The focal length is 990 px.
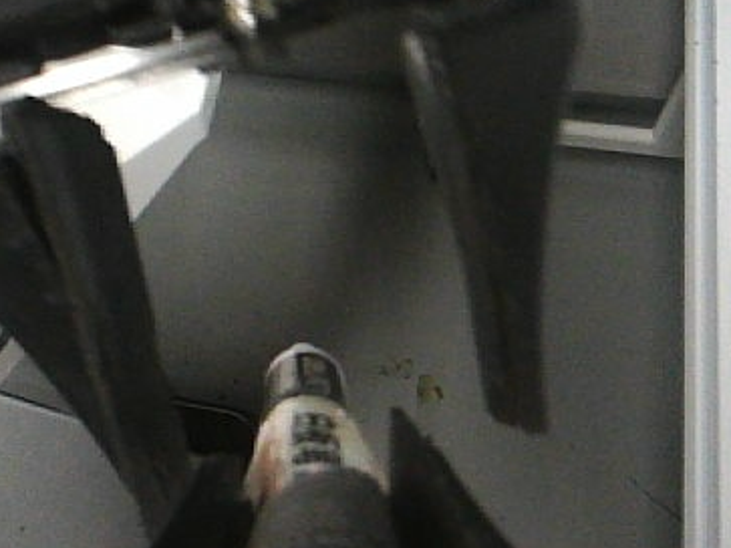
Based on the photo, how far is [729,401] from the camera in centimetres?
44.8

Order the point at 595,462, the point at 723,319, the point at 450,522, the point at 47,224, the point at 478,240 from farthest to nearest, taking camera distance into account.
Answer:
the point at 595,462, the point at 723,319, the point at 478,240, the point at 47,224, the point at 450,522

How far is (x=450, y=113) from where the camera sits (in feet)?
0.555

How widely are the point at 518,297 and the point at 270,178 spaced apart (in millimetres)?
1100

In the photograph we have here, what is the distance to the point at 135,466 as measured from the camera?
0.171m

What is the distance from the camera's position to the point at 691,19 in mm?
550

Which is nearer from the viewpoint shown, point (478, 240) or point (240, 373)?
point (478, 240)

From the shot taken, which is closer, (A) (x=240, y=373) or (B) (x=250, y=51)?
(B) (x=250, y=51)

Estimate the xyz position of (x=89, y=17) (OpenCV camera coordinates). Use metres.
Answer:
(-0.042, -0.039, 0.147)

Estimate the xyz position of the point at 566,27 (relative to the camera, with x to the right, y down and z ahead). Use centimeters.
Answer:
(3.5, -4.3, 17.4)

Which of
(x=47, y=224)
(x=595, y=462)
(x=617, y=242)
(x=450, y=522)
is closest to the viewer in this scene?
(x=450, y=522)

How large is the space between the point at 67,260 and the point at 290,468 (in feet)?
0.211

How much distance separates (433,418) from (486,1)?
3.259 ft

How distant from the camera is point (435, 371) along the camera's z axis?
116.0cm

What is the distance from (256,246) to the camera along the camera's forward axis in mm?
1227

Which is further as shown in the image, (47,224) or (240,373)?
(240,373)

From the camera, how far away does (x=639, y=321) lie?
1.173 m

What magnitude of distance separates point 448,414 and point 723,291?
2.255ft

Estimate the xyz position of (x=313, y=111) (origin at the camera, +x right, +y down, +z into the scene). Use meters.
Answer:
(-0.069, -0.213, 1.297)

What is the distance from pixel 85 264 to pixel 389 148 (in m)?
1.134

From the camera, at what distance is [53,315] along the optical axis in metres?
0.166

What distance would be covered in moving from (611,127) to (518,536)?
18.72 inches

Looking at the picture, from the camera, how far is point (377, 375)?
115.9cm
